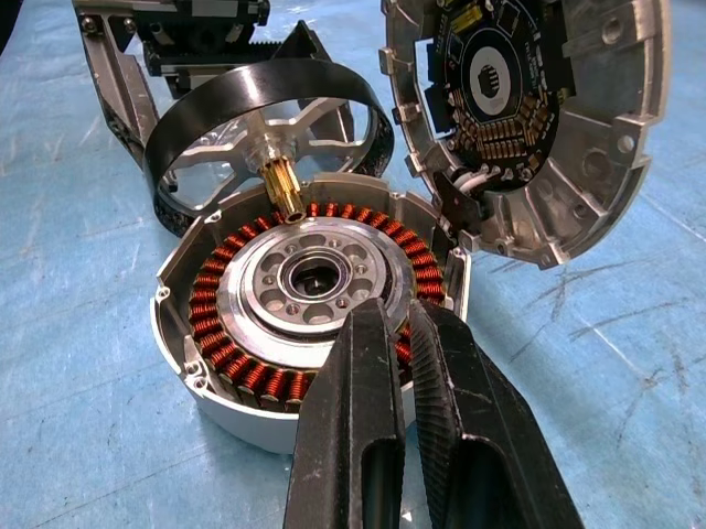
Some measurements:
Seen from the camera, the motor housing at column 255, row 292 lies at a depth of 13 cm.
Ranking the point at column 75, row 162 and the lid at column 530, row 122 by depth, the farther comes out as the point at column 75, row 162.
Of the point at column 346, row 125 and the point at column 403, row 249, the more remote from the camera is the point at column 346, row 125.
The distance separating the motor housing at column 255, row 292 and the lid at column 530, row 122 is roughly 9 cm.
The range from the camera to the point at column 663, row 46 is 6 cm.
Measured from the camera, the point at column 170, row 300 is 13 cm away.
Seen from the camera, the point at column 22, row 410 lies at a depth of 14 cm.
